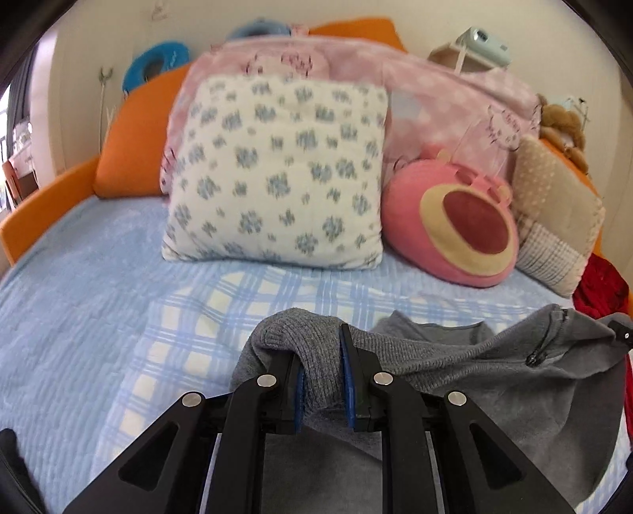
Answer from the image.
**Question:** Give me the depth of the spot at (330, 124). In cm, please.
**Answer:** 35.4 cm

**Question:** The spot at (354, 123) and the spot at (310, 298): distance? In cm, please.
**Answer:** 31.1 cm

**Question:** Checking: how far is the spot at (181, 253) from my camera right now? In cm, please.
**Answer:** 36.9 cm

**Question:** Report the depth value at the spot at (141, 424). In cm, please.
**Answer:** 16.8 cm

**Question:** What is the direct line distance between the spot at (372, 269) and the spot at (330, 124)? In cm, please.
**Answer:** 26.4 cm

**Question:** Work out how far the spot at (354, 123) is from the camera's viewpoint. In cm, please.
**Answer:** 36.9 cm

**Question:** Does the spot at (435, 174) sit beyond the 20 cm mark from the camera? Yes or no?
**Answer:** yes

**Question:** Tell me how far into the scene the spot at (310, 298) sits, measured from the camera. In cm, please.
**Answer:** 32.4 cm

